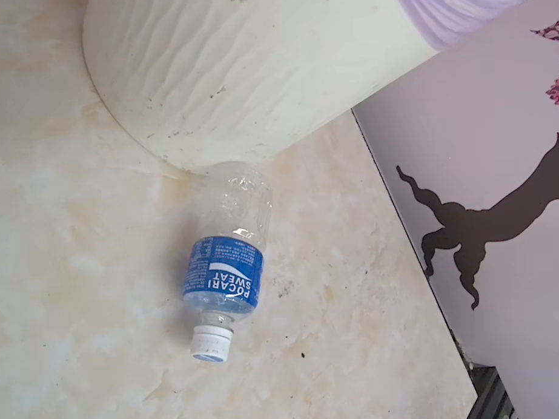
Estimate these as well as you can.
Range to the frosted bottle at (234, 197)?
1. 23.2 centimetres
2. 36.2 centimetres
2
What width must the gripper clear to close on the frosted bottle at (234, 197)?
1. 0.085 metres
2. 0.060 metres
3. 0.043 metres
2
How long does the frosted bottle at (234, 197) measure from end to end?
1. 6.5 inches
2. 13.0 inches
1
